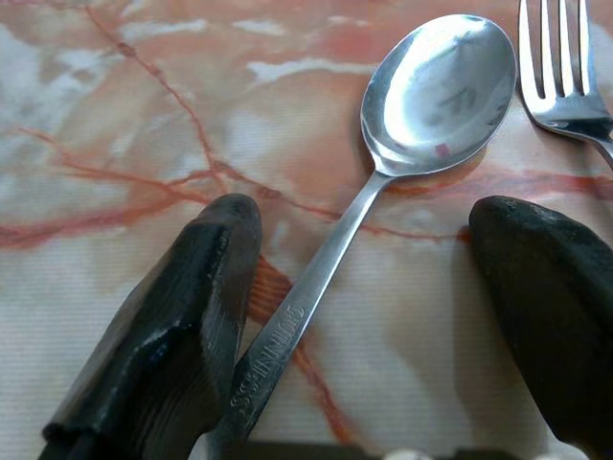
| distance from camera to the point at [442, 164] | 0.105 metres. |
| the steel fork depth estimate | 0.120 metres. |
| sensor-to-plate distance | Plate not visible. |
